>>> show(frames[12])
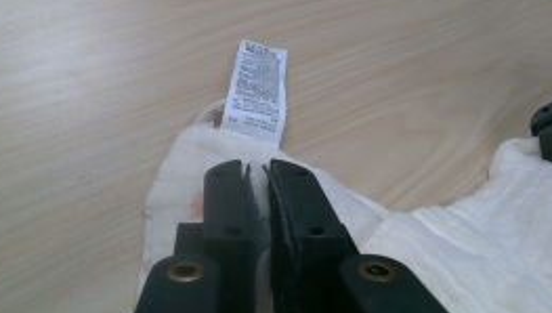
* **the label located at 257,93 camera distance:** 24.0 centimeters
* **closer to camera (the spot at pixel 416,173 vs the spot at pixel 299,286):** the spot at pixel 299,286
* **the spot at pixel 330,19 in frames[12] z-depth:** 32.5 centimeters
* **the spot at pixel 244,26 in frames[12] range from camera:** 29.3 centimeters
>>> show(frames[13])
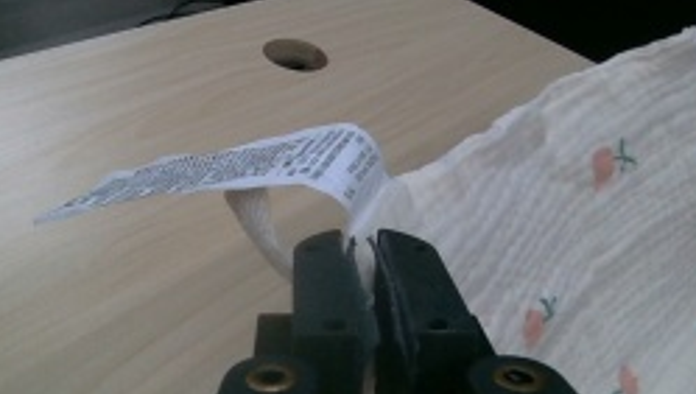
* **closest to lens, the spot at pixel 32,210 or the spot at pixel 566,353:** the spot at pixel 566,353
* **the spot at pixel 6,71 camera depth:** 36.2 centimeters
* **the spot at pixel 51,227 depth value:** 27.5 centimeters
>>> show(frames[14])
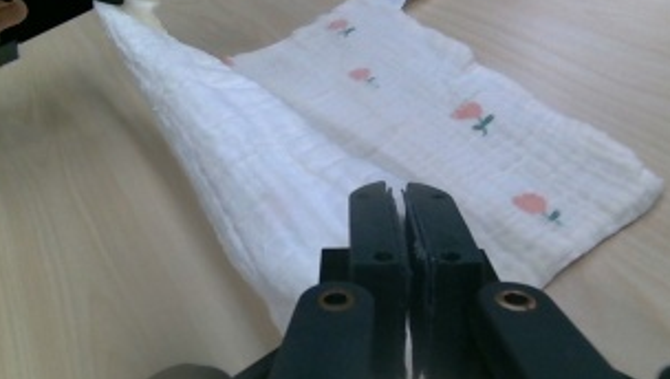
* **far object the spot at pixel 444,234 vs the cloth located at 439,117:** the cloth located at 439,117
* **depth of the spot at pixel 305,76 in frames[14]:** 34.0 centimeters
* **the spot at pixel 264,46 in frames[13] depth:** 46.1 centimeters
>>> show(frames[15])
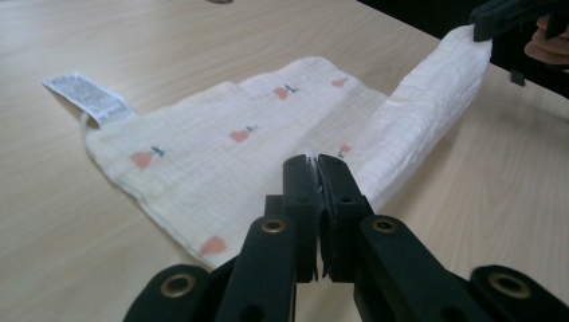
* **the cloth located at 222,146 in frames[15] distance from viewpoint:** 24.3 centimeters
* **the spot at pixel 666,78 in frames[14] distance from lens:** 25.8 centimeters
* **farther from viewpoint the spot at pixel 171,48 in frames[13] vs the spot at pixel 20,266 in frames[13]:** the spot at pixel 171,48 in frames[13]
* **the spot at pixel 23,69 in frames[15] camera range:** 25.9 centimeters
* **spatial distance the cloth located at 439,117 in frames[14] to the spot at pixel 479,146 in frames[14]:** 3.4 centimeters
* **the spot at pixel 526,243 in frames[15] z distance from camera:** 23.7 centimeters
